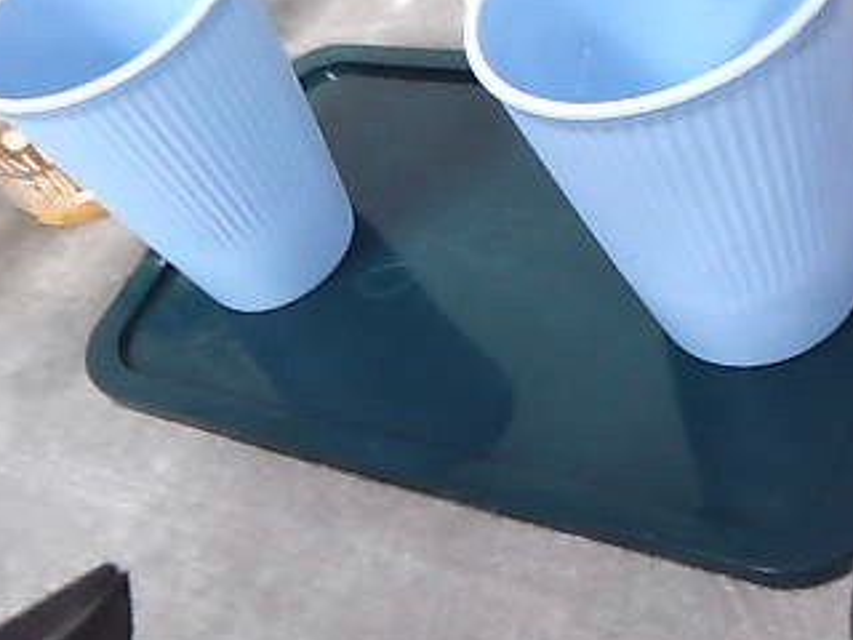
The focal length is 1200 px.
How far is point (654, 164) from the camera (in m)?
0.247
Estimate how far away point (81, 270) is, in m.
0.453
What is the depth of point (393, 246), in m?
0.394
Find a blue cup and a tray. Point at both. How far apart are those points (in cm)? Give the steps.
Blue cup: at (241, 201), depth ~ 35.4 cm
Tray: at (478, 361), depth ~ 35.2 cm
Difference in the image plane ~ 8.4 cm
Depth difference = 35.4 - 35.2 = 0.2 cm
Total distance = sqrt(difference in the image plane**2 + depth difference**2) = sqrt(8.4**2 + 0.2**2) = 8.4 cm
